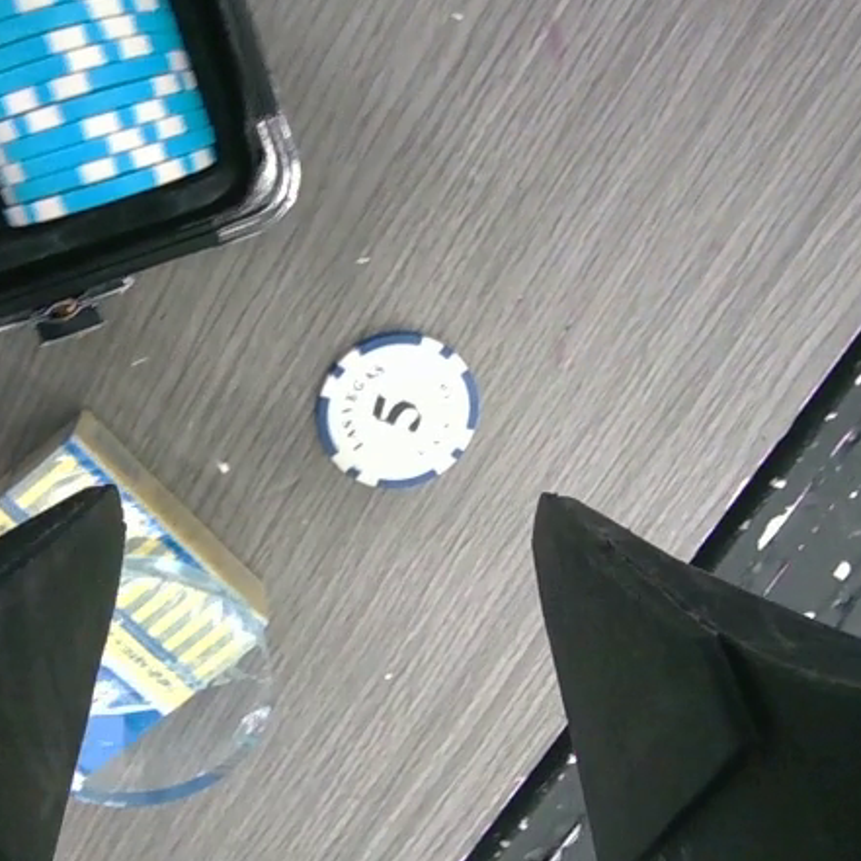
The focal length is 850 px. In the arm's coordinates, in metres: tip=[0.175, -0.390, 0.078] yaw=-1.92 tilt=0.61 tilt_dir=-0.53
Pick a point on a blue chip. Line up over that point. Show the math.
Blue chip: pixel (399, 387)
Where the gripper would land: (294, 409)
Offset right in the image: about 0.026 m
Offset up in the image: about 0.005 m
Image right, in the arm's axes = (cos(yaw), sin(yaw)) = (cos(-1.92), sin(-1.92)) = (-0.342, -0.940)
Image up, in the arm's axes = (-sin(yaw), cos(yaw)) = (0.940, -0.342)
Move = offset right * image right + offset up * image up = 0.026 * (-0.342, -0.940) + 0.005 * (0.940, -0.342) = (-0.004, -0.026) m
Goal = tip + move = (0.175, -0.390) + (-0.004, -0.026) = (0.171, -0.416) m
Length of the move = sqrt((-0.004)^2 + (-0.026)^2) = 0.026 m
Lined up to begin with (within 0.02 m)? 0.026 >= 0.02, so no
